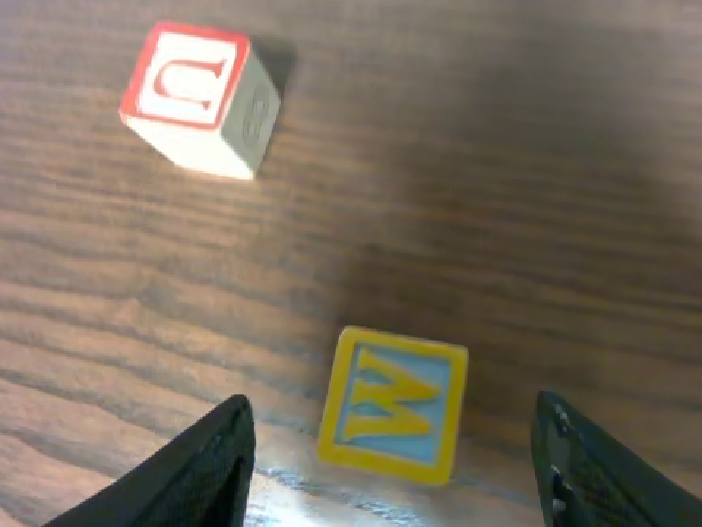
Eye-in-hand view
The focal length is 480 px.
[request] Is the point at (201, 480) nearer to the camera than the yellow block at (392, 422), or the other way round?
[reply] the point at (201, 480)
[request] How far is the point at (125, 289) located from the red block at (199, 100)?
[reply] It's about 65 mm.
[request] What's the depth to the red block at (199, 100)?
[reply] Depth: 128 mm.
[request] please estimate depth for the worktop at (653, 174)
[reply] About 136 mm.
[request] Between the point at (522, 321) and the point at (125, 289), what's closest to the camera?
[reply] The point at (522, 321), by the look of it.
